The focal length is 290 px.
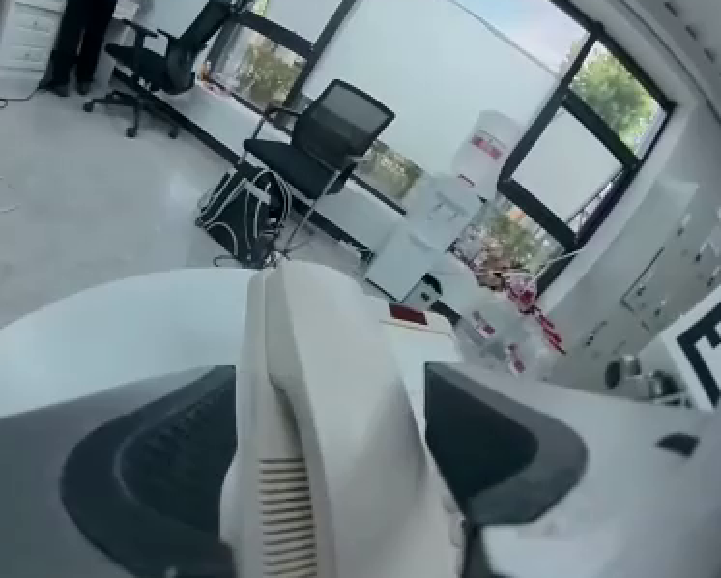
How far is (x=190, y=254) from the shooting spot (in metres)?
1.136

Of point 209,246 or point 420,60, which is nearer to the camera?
point 209,246

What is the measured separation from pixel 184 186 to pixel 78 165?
585mm

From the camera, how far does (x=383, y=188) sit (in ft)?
7.285

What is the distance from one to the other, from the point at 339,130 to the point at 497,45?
4.678 ft

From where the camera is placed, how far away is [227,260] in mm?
1255

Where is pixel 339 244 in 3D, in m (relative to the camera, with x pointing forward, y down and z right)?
(2.108, -0.319, -0.152)

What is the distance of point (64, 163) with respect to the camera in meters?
0.885

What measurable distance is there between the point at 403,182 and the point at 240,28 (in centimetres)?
200.9

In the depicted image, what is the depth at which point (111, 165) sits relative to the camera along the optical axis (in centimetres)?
110.3

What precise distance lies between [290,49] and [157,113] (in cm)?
119.8

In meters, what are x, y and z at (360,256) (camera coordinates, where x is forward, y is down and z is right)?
(2.168, -0.240, 0.002)

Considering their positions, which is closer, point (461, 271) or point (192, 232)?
point (192, 232)

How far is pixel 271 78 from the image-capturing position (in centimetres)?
195.3

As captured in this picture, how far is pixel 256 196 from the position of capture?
1.125 m

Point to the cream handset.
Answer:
[314, 476]

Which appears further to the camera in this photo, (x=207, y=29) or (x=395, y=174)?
(x=395, y=174)

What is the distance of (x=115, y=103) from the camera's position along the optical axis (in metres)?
1.310
